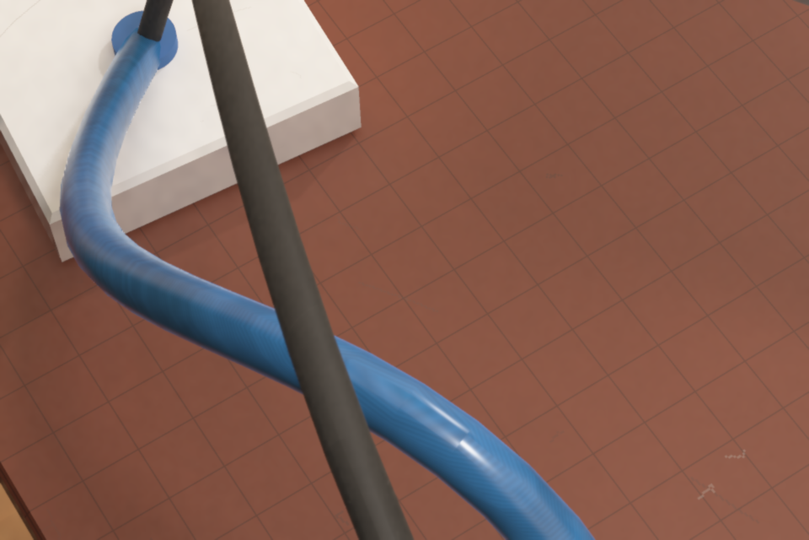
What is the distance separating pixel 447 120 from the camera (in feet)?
2.066

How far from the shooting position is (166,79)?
0.608 m

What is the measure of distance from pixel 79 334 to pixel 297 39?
0.111m

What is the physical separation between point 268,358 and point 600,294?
224 mm

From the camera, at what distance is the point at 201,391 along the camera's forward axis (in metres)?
0.584

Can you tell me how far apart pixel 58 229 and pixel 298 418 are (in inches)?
3.54

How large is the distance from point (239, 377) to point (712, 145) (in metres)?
0.164

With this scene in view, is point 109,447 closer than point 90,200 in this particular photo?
No

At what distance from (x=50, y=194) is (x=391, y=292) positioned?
10.4 centimetres

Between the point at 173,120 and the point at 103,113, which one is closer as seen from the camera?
the point at 103,113

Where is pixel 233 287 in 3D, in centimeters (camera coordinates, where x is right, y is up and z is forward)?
(-5.1, -0.5, 60.2)

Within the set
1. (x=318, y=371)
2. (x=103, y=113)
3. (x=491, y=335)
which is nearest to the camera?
(x=318, y=371)

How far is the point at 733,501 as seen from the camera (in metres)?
0.565

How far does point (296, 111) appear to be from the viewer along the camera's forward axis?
0.603 meters

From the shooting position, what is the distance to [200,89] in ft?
1.987

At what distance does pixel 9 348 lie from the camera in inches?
23.33

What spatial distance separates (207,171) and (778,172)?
17.4cm

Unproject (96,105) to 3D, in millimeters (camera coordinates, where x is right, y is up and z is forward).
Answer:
(-86, 46, 563)

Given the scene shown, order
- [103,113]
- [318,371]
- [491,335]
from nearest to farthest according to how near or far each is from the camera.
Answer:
[318,371] < [103,113] < [491,335]

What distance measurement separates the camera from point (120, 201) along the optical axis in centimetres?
59.4

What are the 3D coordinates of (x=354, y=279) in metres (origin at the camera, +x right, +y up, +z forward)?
(-0.015, -0.003, 0.602)

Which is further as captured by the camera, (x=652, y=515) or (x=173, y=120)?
(x=173, y=120)

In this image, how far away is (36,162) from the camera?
594 mm
